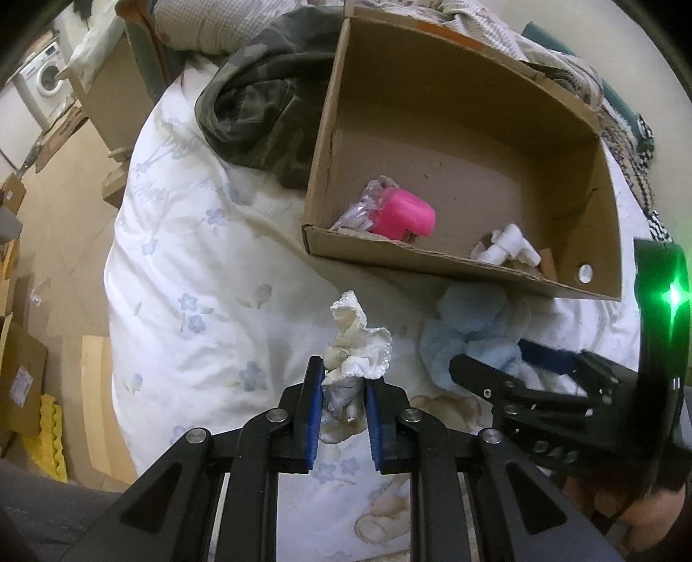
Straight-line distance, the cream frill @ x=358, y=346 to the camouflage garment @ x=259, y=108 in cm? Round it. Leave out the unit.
22
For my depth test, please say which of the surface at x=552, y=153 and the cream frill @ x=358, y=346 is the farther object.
surface at x=552, y=153
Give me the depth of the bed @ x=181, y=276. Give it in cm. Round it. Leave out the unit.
19
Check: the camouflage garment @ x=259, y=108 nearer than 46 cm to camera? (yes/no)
Yes.
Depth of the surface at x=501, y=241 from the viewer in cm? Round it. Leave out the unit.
21
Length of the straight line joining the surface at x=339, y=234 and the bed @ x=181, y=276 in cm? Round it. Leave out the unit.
14
